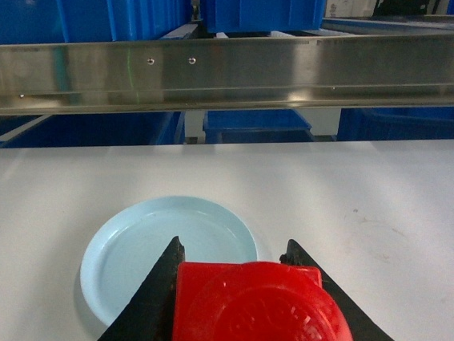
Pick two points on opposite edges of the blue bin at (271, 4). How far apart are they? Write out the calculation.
Actual size ≈ 31.9 cm
Edges: (202, 4), (324, 4)
Apparent size = 324 - 202 = 122 px
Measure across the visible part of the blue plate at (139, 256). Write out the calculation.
Actual size ≈ 18.3 cm
Edges: (80, 283), (234, 215)
Apparent size = sqrt((234 - 80)^2 + (283 - 215)^2) = 168 px
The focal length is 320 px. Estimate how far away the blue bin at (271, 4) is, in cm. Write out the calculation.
Distance from the camera = focal length * actual size / apparent size = 320 * 31.9 / 122 = 83.7 cm
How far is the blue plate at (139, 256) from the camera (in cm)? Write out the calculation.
Distance from the camera = focal length * actual size / apparent size = 320 * 18.3 / 168 = 34.9 cm
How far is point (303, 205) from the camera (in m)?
0.429
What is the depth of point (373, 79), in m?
0.455
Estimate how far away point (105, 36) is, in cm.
42.8
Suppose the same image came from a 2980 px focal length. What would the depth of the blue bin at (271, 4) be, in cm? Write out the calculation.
Distance from the camera = focal length * actual size / apparent size = 2980 * 31.9 / 122 = 779.2 cm
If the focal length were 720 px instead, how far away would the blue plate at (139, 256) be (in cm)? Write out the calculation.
Distance from the camera = focal length * actual size / apparent size = 720 * 18.3 / 168 = 78.4 cm
